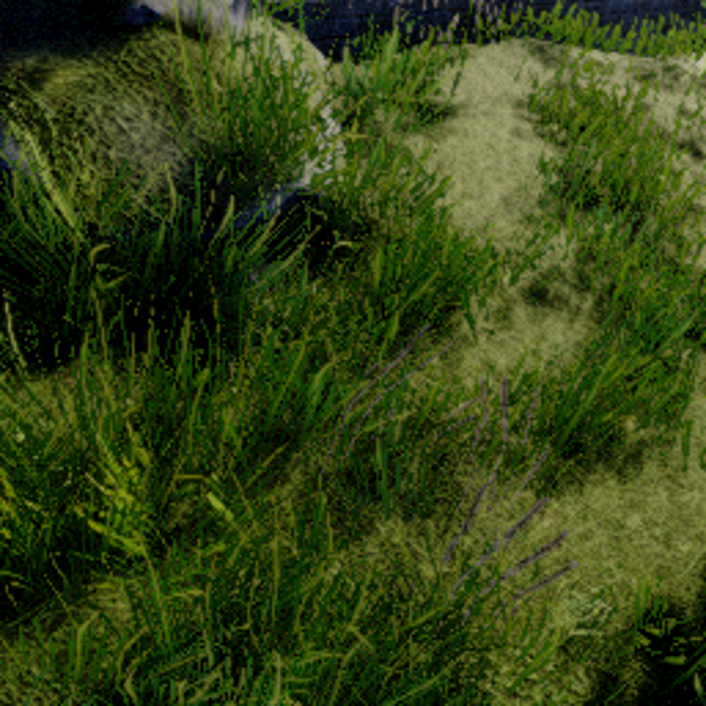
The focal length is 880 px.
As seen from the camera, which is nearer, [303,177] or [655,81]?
[303,177]

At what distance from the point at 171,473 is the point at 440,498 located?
115cm

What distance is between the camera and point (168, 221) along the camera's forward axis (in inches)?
168

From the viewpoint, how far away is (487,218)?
6000 millimetres

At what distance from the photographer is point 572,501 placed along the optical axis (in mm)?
4078

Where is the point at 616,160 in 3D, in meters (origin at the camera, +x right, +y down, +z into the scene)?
(2.14, -1.51, 7.01)

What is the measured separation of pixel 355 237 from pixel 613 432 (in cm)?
175

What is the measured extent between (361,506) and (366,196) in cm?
232

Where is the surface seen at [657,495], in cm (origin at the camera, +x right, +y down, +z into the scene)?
(157, 73, 425)

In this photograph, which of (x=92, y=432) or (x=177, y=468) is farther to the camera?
(x=177, y=468)

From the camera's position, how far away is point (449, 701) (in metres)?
2.91

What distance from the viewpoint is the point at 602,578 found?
372 cm

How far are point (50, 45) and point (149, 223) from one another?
117 centimetres

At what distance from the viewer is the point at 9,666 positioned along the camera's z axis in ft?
9.48

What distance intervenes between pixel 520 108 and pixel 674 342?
142 inches

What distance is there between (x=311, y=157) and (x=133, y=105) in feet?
2.97

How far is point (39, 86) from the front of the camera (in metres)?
4.81

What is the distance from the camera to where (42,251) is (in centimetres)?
423

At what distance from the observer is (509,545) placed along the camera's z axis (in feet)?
12.3

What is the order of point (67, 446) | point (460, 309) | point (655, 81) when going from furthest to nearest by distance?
point (655, 81), point (460, 309), point (67, 446)

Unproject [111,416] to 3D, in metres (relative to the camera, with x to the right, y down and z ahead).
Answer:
(-0.81, 0.24, 3.26)

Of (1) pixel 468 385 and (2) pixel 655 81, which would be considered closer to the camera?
(1) pixel 468 385

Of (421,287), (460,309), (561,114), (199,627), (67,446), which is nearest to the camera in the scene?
(199,627)
